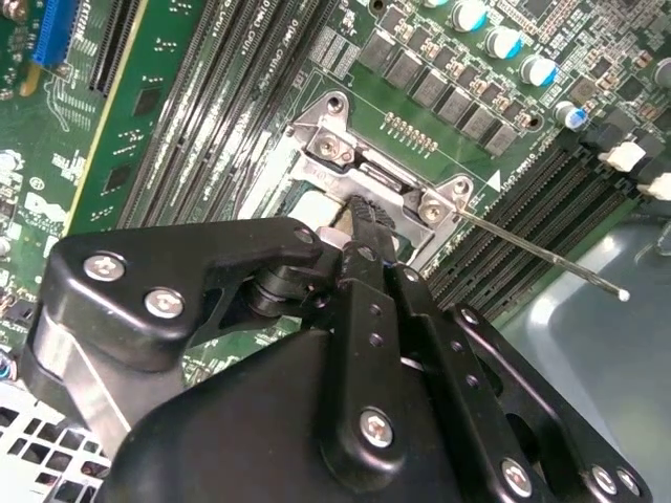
Between the spot at column 96, row 320 and the spot at column 417, row 322, the greater distance from the camera belongs to the spot at column 417, row 322.
The distance from the camera to the spot at column 77, row 210 is 130 millimetres.
The range from the camera to the spot at column 610, row 209 is 155 millimetres.
